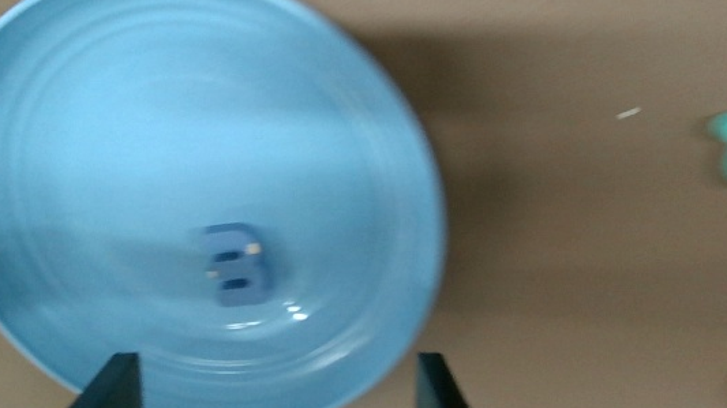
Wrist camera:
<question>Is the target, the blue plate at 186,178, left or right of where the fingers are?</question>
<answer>Left, that's it.</answer>
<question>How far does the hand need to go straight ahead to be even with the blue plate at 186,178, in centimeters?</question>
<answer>5.7cm.</answer>
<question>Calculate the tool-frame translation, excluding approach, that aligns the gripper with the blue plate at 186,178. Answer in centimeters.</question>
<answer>Shift 4.2cm left and 5.4cm up.</answer>
